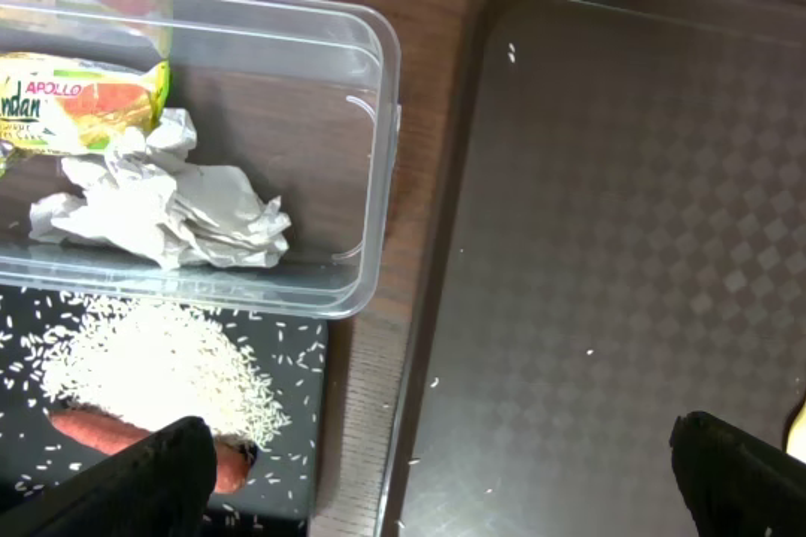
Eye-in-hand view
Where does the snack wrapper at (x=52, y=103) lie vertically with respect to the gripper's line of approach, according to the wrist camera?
up 3.6 cm
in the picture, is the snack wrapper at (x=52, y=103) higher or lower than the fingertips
higher
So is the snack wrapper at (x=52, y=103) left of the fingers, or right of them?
left
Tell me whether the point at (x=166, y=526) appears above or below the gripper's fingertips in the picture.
below
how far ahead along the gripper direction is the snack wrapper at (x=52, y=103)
roughly 21.9 cm
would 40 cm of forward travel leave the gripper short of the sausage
no
